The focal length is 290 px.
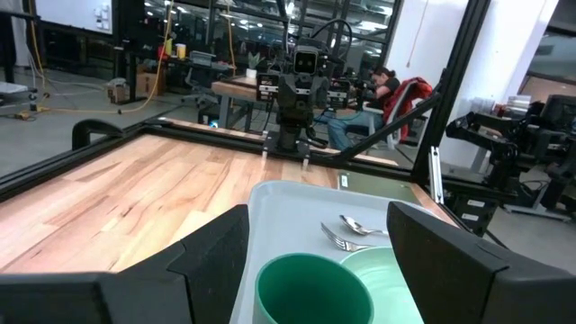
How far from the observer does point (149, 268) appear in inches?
2.39

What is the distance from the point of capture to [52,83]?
4379 millimetres

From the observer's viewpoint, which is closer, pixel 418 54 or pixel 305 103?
pixel 305 103

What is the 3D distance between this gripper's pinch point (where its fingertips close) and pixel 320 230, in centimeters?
37.3

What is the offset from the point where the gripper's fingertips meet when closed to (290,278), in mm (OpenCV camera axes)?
(-11, 69, 116)

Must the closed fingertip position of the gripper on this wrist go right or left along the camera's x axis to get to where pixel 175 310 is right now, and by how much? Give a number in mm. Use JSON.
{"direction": "left", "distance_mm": 32}

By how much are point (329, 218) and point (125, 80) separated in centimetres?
488.9

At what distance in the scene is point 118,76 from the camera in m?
4.376

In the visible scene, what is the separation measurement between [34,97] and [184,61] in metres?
1.871

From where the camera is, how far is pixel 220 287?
7.6 centimetres

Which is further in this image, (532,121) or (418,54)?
(418,54)

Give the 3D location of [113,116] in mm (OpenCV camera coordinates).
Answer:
(-2311, -631, 3774)

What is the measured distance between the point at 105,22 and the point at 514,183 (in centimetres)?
516.1

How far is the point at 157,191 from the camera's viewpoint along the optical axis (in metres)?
0.489

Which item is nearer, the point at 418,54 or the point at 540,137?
the point at 540,137

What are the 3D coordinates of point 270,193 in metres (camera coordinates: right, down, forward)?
(-0.039, 0.055, 0.556)

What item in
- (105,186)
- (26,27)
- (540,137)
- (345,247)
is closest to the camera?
(345,247)

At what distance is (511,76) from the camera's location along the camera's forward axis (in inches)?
146.86

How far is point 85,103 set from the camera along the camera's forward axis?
4078mm

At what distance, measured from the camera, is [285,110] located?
0.728 metres

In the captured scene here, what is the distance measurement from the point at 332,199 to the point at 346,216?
2.26 inches

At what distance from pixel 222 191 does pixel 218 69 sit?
3.836 metres

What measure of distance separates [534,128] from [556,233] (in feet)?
10.827

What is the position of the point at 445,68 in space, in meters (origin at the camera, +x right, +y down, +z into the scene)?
(0.381, -0.237, 0.713)

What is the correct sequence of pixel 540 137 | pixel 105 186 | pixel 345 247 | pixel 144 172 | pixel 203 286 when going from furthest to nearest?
1. pixel 540 137
2. pixel 144 172
3. pixel 105 186
4. pixel 345 247
5. pixel 203 286

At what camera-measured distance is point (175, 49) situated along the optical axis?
4028mm

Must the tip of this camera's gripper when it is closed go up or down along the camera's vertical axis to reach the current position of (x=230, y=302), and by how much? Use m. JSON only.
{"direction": "down", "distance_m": 0.022}
